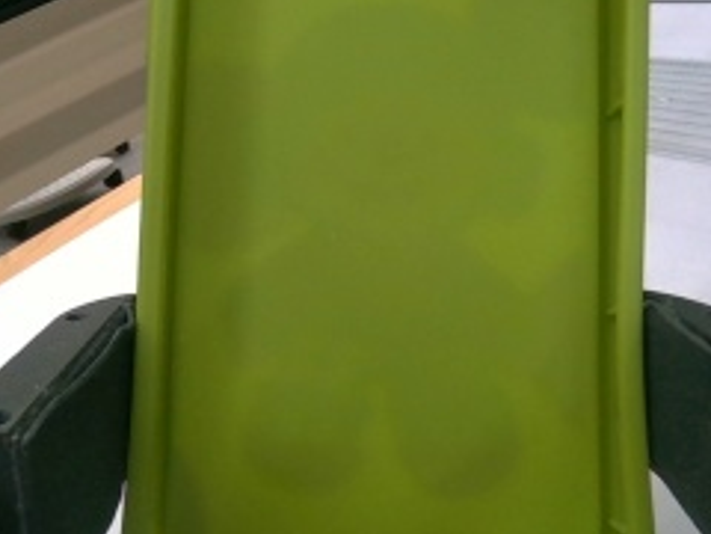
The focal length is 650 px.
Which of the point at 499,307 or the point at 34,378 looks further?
the point at 499,307

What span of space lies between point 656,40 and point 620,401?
0.388 m

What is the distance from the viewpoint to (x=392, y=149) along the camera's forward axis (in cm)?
10.2

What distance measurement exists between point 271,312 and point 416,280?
0.073 ft

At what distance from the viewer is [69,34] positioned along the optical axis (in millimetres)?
1309

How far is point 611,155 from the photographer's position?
3.91 inches

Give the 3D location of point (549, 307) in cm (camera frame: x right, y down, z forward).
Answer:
(2.9, 0.6, 9.7)

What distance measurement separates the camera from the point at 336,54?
0.345ft

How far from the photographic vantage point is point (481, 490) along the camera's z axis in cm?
9.2

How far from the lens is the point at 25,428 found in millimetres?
60

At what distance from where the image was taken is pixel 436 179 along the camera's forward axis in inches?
3.99

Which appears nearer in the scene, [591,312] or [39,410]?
[39,410]

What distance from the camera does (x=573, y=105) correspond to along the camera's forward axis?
0.103m

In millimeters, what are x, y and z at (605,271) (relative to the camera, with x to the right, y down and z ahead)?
(37, 1, 97)

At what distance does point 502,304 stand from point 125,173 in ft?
7.025

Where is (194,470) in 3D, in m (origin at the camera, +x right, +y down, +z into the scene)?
(-0.023, 0.029, 0.091)

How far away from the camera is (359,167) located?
0.334 feet

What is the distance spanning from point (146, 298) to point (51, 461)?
30 mm

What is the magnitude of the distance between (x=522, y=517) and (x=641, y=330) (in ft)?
0.102

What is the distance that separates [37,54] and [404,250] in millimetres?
1415

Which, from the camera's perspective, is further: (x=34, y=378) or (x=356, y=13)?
(x=356, y=13)
